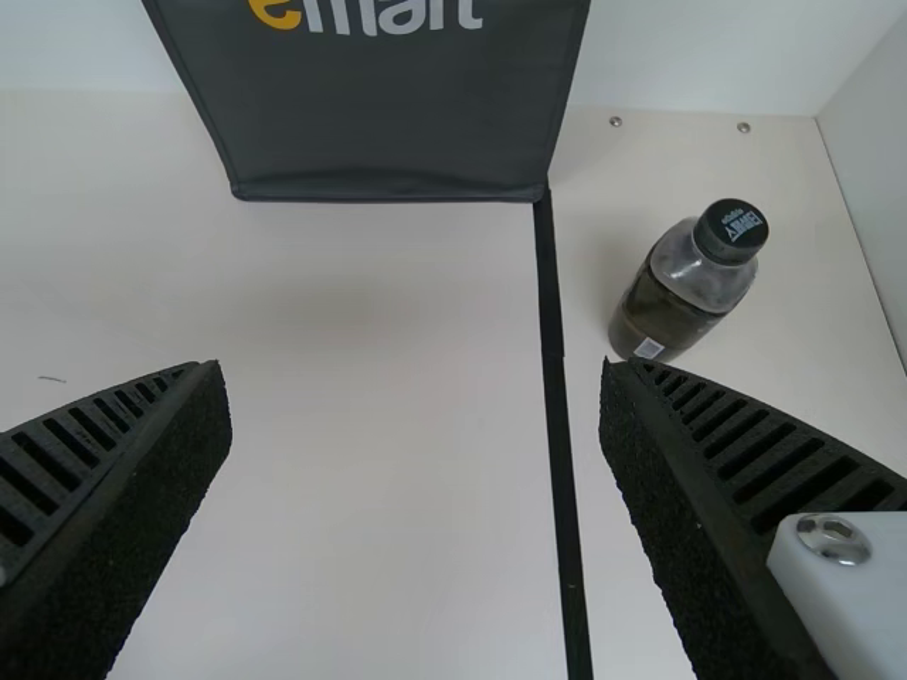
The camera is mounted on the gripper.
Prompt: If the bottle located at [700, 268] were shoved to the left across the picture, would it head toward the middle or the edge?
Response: the middle

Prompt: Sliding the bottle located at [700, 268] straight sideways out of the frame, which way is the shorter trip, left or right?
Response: right

